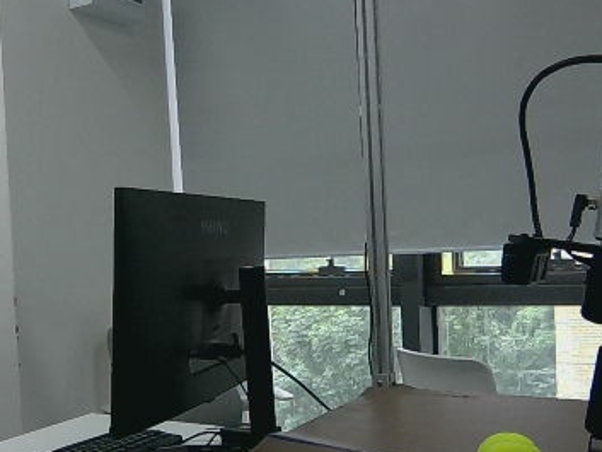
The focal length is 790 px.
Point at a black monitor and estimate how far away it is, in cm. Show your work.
Pixel: (191, 311)
Edge pixels: (194, 195), (194, 406)
Size in the image = 406 - 195 = 211 px
True size: about 31.3 cm
Depth = focal length * true size / size in the image = 790 * 31.3 / 211 = 117.2 cm
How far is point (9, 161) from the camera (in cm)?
227.0
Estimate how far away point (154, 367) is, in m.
1.06
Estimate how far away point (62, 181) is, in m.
2.45
